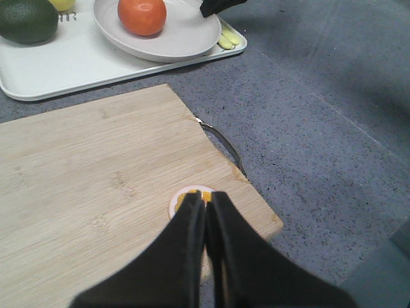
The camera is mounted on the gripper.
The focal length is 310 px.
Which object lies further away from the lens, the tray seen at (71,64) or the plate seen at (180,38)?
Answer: Between the tray seen at (71,64) and the plate seen at (180,38), the one lying at greater depth is the plate.
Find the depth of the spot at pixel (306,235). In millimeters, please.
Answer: The depth of the spot at pixel (306,235) is 318 mm.
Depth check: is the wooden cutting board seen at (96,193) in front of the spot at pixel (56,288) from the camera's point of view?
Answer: No
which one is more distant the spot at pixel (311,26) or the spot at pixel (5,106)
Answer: Between the spot at pixel (5,106) and the spot at pixel (311,26), the one that lies farther from the camera is the spot at pixel (311,26).
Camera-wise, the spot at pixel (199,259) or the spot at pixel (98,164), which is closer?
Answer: Of the spot at pixel (199,259) and the spot at pixel (98,164), the shallower in depth is the spot at pixel (199,259).
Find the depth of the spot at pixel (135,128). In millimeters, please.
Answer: The depth of the spot at pixel (135,128) is 361 mm.
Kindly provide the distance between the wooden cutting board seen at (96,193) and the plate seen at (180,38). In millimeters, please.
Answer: As the crow flies, the wooden cutting board seen at (96,193) to the plate seen at (180,38) is 334 mm.
